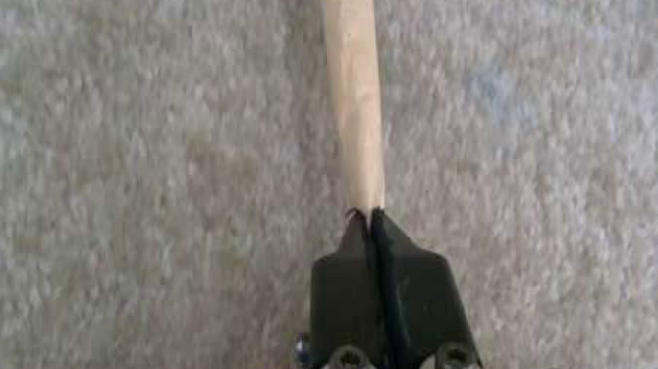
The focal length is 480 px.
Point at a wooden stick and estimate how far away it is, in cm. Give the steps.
Pixel: (352, 70)
Edge pixels: (326, 53), (378, 49)
Size in pixels = sqrt((378 - 326)**2 + (53 - 49)**2) = 52 px
Physical size ~ 1.7 cm
Distance = focal length * physical size / size in pixels = 480 * 1.7 / 52 = 15.7 cm
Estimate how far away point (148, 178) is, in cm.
14.2
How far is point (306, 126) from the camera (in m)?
0.16
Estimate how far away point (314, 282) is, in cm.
11.2
